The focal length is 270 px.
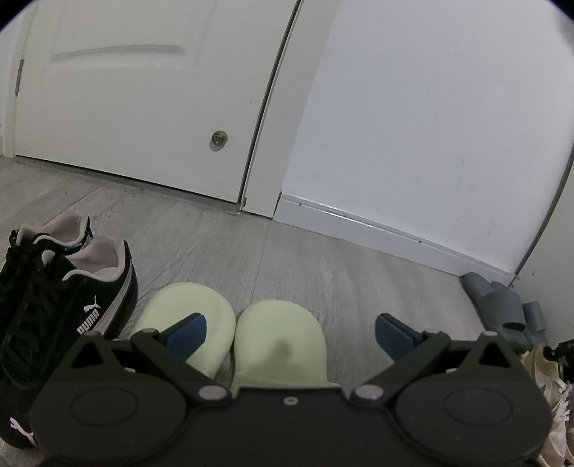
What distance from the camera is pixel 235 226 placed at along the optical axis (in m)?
0.466

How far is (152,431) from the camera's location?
0.136ft

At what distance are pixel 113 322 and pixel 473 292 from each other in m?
0.675

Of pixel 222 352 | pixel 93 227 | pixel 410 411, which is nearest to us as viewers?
pixel 410 411

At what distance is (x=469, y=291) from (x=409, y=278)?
0.192 metres

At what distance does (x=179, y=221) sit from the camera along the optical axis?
0.430 meters

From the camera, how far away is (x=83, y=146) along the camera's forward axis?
1.469ft

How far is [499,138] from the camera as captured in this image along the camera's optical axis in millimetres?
412

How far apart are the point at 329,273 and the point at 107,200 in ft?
1.430

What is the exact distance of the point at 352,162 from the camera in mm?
473

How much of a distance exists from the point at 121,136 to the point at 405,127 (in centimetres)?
57.0

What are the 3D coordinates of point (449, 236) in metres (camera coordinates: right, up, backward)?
(0.382, 0.035, -0.546)

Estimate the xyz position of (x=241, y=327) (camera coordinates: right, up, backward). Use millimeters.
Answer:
(-46, -77, -259)

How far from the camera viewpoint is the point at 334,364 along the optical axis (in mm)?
287

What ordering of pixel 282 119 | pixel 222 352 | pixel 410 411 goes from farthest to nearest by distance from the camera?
pixel 282 119 → pixel 222 352 → pixel 410 411

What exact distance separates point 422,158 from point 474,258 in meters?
0.320

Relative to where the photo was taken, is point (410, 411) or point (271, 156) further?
point (271, 156)

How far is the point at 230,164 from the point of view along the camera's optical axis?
0.471 m

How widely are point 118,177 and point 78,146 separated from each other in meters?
0.149

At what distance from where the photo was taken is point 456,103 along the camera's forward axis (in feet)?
1.281

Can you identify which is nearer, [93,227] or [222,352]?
[222,352]

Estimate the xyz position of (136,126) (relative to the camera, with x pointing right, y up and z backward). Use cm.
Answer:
(-30.3, 25.1, -43.1)

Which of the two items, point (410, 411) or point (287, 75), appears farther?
point (287, 75)
